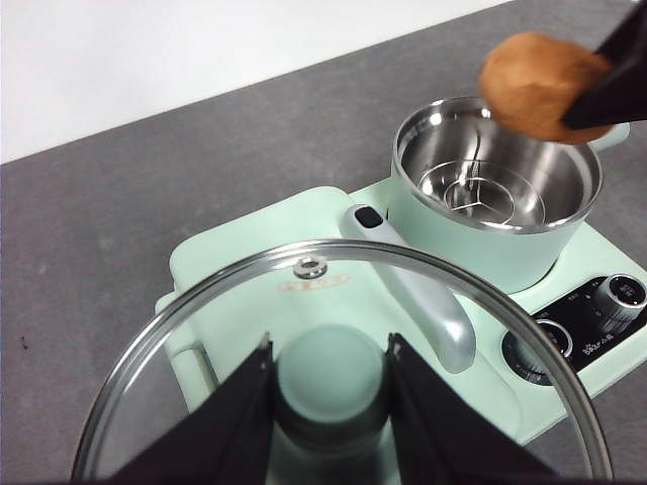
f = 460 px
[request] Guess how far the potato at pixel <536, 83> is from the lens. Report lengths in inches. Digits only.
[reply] 7.6
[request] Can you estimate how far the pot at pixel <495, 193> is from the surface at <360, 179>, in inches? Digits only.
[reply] 6.9
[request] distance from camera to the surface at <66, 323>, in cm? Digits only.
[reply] 42.6
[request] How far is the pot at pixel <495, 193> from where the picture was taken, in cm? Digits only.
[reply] 41.8
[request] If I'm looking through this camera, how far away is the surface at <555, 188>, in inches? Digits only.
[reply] 15.7
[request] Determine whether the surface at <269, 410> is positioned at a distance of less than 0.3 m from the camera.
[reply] Yep.
